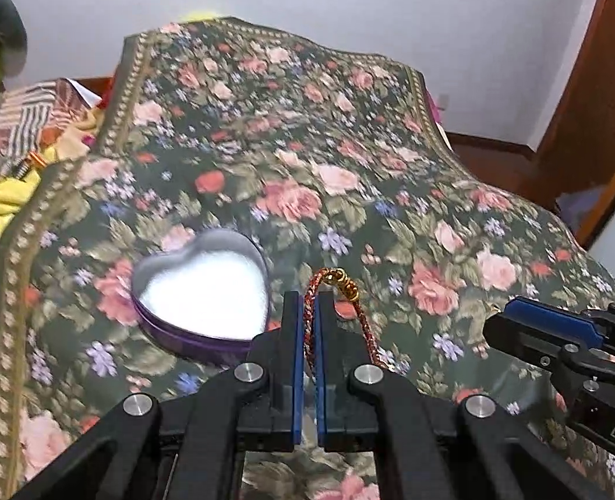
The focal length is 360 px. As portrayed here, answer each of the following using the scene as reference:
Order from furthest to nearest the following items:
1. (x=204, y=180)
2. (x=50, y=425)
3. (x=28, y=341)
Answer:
(x=204, y=180) → (x=28, y=341) → (x=50, y=425)

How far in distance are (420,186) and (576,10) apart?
2239mm

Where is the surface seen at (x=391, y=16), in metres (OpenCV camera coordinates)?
(0.383, -1.051, 1.342)

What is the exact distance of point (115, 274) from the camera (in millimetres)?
249

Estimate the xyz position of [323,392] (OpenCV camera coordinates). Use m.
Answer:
(0.004, 0.033, 0.079)

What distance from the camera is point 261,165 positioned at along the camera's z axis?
0.352 metres

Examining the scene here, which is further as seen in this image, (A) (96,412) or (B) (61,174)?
(B) (61,174)

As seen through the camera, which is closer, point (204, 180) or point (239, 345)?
point (239, 345)

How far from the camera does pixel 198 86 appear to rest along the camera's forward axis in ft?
1.964

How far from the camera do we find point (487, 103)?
179.0 centimetres

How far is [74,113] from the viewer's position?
76.3 cm

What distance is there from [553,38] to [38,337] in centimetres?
248.9

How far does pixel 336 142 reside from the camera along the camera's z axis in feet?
1.633

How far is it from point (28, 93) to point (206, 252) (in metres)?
0.953

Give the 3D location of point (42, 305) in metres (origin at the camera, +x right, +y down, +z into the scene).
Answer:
(-0.199, 0.047, 0.215)

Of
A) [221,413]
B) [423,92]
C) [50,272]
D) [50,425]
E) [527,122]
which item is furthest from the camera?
[527,122]

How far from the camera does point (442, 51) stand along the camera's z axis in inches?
59.49

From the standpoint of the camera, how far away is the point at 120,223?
28.6cm

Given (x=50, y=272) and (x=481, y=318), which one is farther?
(x=481, y=318)

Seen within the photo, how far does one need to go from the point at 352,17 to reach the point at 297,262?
146.8 cm

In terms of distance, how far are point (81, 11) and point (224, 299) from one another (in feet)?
5.106

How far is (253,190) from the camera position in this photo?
326mm

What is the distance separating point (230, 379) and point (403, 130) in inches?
30.68
